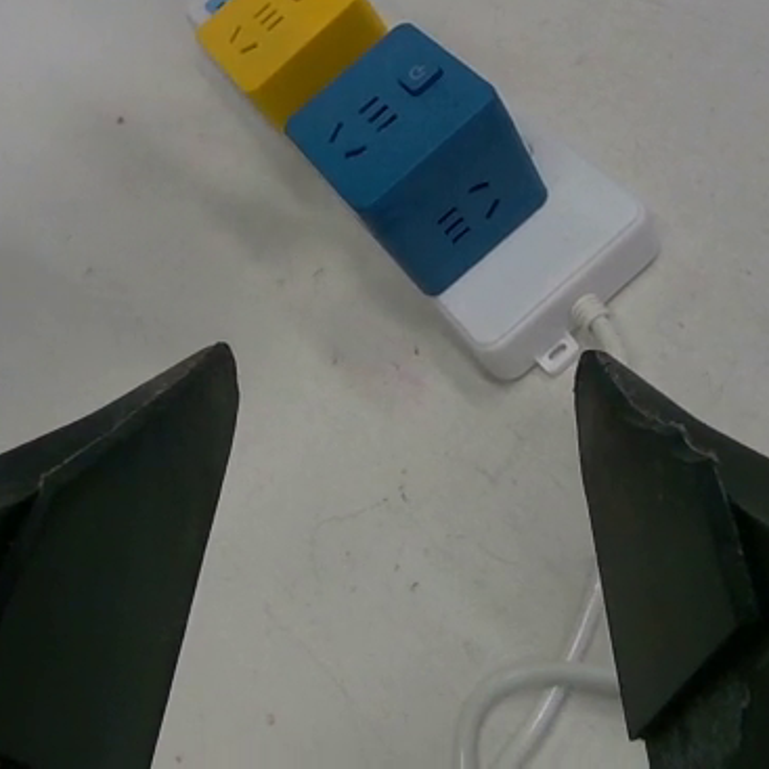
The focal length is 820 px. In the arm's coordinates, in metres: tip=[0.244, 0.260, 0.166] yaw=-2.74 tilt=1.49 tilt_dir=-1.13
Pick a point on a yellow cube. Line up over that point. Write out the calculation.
Yellow cube: at (300, 24)
Where the gripper would land: (591, 567)
Gap right in the picture ≈ -0.071 m
Gap up in the picture ≈ 0.182 m
Picture right, in the arm's axes = (cos(yaw), sin(yaw)) = (cos(-2.74), sin(-2.74)) = (-0.920, -0.391)
Picture up, in the arm's axes = (-sin(yaw), cos(yaw)) = (0.391, -0.920)
Move = gap right * picture right + gap up * picture up = -0.071 * (-0.920, -0.391) + 0.182 * (0.391, -0.920) = (0.136, -0.140) m
Target = tip + move = (0.244, 0.260) + (0.136, -0.140) = (0.380, 0.120) m
Distance to move = sqrt(0.136^2 + (-0.140)^2) = 0.195 m
Lined up to begin with (within 0.02 m)? 0.195 >= 0.02, so no
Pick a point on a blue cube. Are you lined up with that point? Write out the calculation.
Blue cube: at (411, 135)
Where the gripper would land: (591, 567)
Gap right in the picture ≈ -0.025 m
Gap up in the picture ≈ 0.113 m
Picture right, in the arm's axes = (cos(yaw), sin(yaw)) = (cos(-2.74), sin(-2.74)) = (-0.920, -0.391)
Picture up, in the arm's axes = (-sin(yaw), cos(yaw)) = (0.391, -0.920)
Move = gap right * picture right + gap up * picture up = -0.025 * (-0.920, -0.391) + 0.113 * (0.391, -0.920) = (0.067, -0.094) m
Target = tip + move = (0.244, 0.260) + (0.067, -0.094) = (0.311, 0.166) m
Distance to move = sqrt(0.067^2 + (-0.094)^2) = 0.115 m
Lined up (within 0.02 m)? 0.115 >= 0.02, so no
